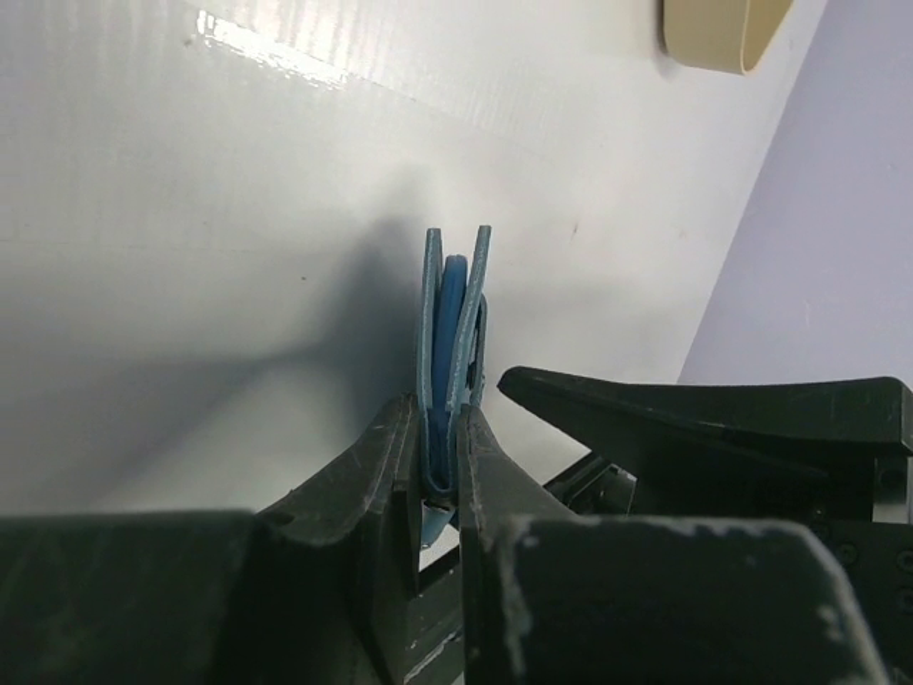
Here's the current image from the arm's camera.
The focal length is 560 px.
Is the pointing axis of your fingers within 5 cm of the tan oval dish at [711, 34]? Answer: nope
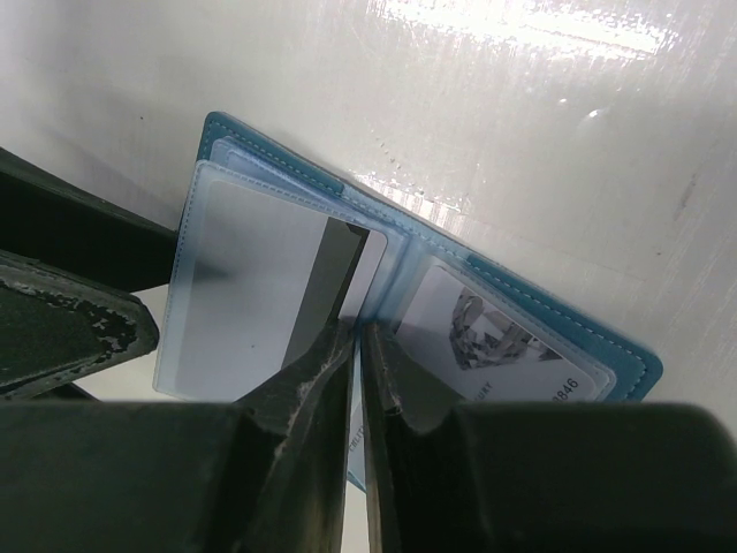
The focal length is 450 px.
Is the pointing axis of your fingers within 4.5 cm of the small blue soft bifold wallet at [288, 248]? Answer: yep
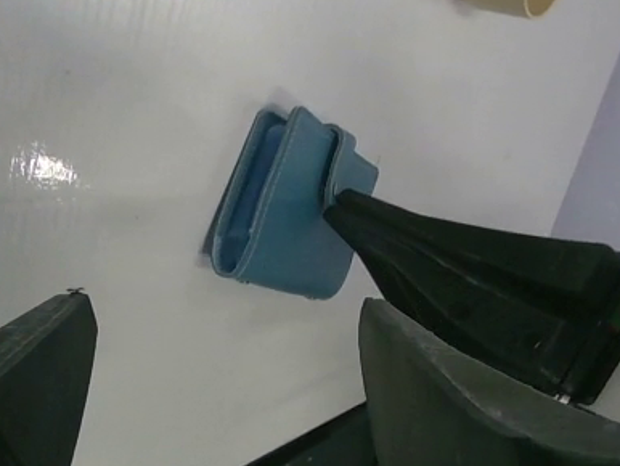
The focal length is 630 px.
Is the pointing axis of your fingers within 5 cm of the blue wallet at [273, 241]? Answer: nope
